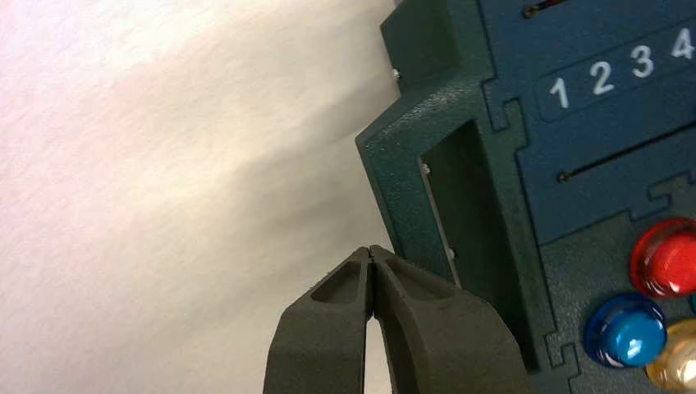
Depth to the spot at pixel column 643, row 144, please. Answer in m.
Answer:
0.130
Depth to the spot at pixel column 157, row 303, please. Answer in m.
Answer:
0.207
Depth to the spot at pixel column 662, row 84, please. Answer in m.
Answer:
0.125
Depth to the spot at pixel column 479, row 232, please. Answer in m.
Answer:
0.144
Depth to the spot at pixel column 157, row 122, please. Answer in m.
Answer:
0.187
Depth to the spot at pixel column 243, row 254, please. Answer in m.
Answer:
0.208
